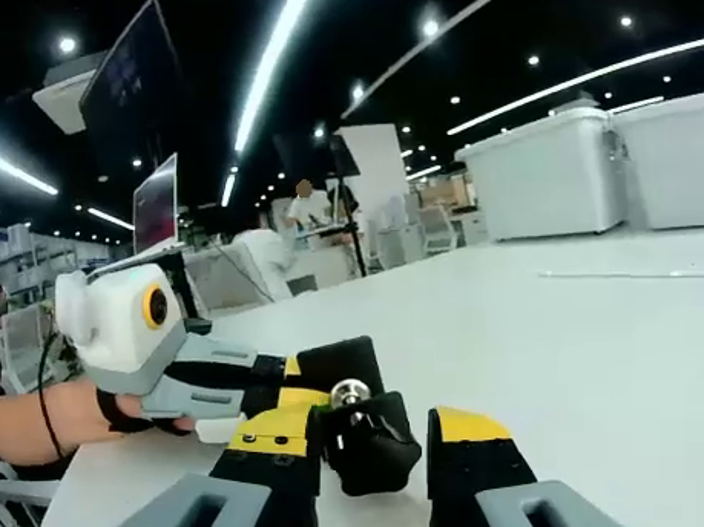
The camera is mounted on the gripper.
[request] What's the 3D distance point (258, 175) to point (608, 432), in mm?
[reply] 5498
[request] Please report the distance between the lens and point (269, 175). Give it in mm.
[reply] 5139
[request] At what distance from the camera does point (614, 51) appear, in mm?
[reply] 2592
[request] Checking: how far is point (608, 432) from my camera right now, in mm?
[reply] 104
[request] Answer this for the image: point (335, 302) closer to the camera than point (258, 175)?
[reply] yes
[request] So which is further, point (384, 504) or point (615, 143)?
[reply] point (615, 143)
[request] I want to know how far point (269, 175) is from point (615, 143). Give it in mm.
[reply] 5151
